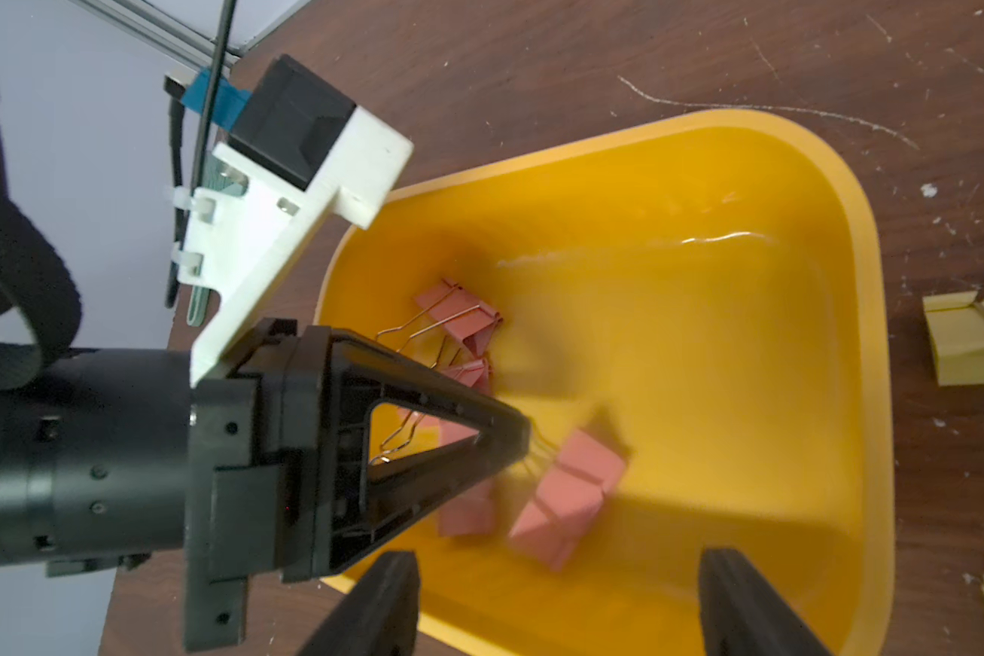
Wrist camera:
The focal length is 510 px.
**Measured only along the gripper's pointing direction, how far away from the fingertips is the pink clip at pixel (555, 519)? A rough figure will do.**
9 cm from the fingertips.

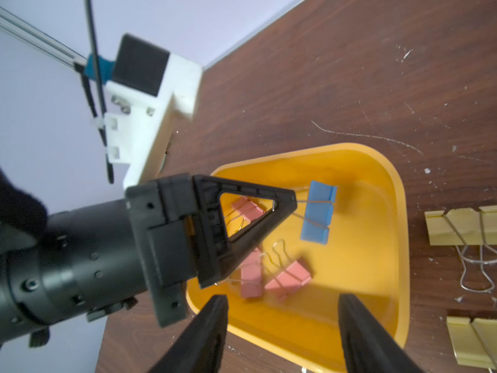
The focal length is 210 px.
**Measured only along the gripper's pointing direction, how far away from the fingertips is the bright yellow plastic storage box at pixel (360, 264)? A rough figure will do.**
9 cm from the fingertips.

